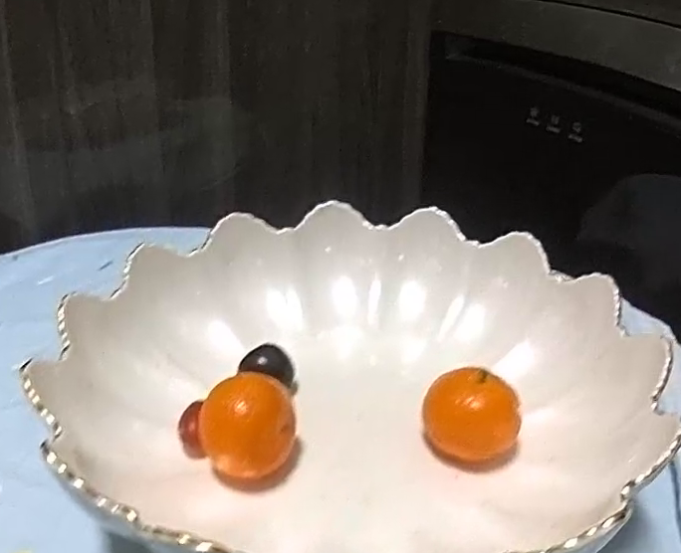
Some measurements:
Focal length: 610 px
Could you estimate how far the spot at pixel (180, 12) is from the camera? Answer: 573 millimeters.
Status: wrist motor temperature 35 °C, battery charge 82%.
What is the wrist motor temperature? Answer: The wrist motor temperature is 35 °C.
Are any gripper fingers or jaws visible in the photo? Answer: No, no gripper fingers or jaws are visible.
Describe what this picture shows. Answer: A white, scalloped bowl with a metallic-looking rim sits on a light blue surface, holding two orange fruits, a small dark round item and a small reddish one, with a dark panel and a black appliance behind.
